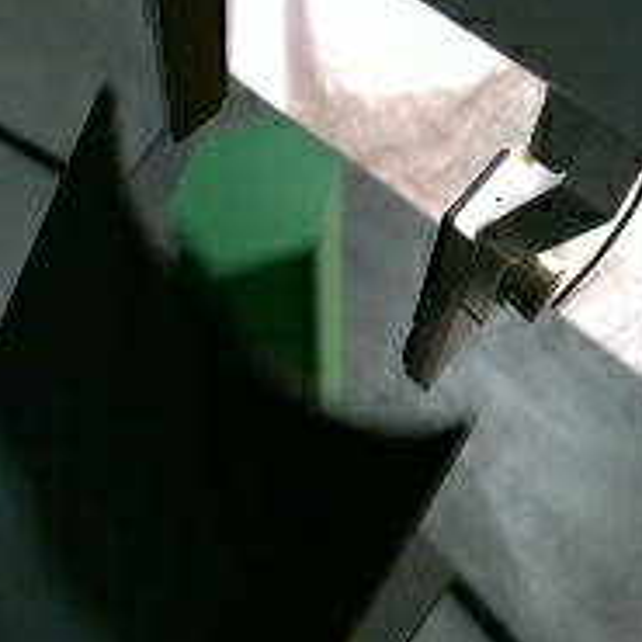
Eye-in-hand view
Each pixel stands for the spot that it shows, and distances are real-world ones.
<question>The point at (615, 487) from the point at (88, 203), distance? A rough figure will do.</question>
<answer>0.33 m</answer>
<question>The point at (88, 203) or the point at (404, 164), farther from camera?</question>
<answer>the point at (404, 164)</answer>
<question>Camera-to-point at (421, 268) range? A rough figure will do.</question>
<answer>0.44 m</answer>
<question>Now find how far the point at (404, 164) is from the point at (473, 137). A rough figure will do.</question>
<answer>0.07 m</answer>
